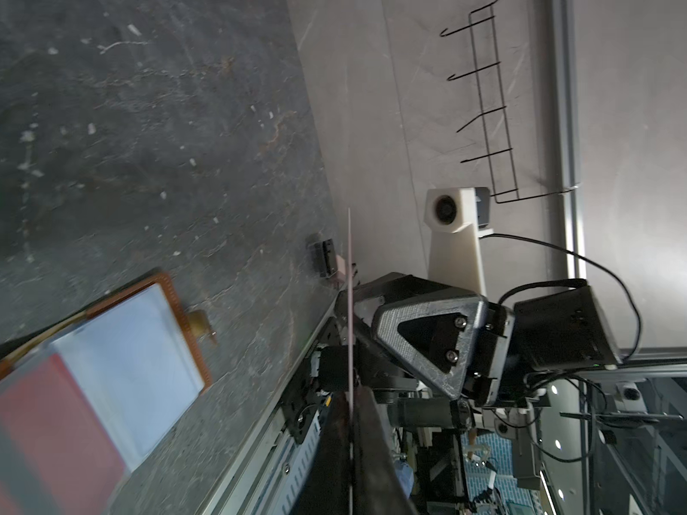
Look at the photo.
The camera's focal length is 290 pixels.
the surface at (523, 89) or the surface at (232, 56) farther away: The surface at (523, 89)
the surface at (682, 197) or the surface at (151, 286) farther away: The surface at (682, 197)
the surface at (487, 159) or the surface at (211, 230) farther away: The surface at (487, 159)
lens-to-surface at (101, 271) distance: 20 cm
the surface at (232, 56) / the surface at (211, 230) distance: 22 cm
the surface at (101, 271) / the surface at (523, 89) distance: 68 cm
Distance (the surface at (682, 197), the surface at (151, 286)): 83 cm
